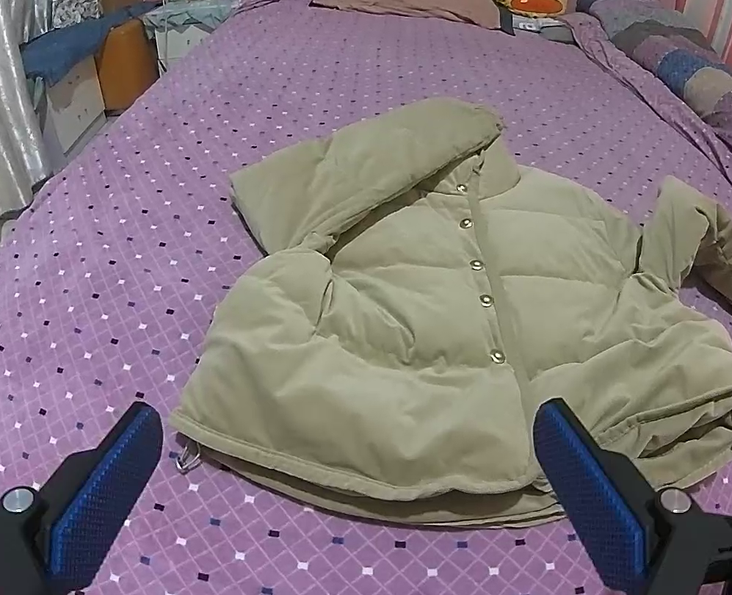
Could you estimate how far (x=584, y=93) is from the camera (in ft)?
3.428

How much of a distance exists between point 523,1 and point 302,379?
1.781 metres

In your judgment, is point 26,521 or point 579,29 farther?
point 579,29

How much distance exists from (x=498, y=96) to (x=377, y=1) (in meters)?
0.816

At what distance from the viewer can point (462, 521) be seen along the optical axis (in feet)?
1.123

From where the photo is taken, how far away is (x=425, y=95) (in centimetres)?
90.2

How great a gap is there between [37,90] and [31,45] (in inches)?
14.76

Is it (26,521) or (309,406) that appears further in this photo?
(309,406)

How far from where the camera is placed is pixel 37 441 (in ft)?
1.164

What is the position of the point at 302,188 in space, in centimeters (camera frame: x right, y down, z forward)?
(-8.1, -13.9, 56.6)

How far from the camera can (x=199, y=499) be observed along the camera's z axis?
349 millimetres

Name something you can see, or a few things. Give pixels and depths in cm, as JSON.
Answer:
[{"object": "beige puffer jacket", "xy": [418, 294], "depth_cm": 47.1}, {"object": "purple bedspread", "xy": [88, 267], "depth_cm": 51.2}]

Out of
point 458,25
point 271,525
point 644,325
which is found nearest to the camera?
point 271,525

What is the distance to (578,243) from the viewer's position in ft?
1.857

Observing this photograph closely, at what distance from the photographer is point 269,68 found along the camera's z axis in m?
0.958

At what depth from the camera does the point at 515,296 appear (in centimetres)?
49.1

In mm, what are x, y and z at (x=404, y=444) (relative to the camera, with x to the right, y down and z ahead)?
(29, 108, 325)

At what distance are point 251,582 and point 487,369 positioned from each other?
0.920ft
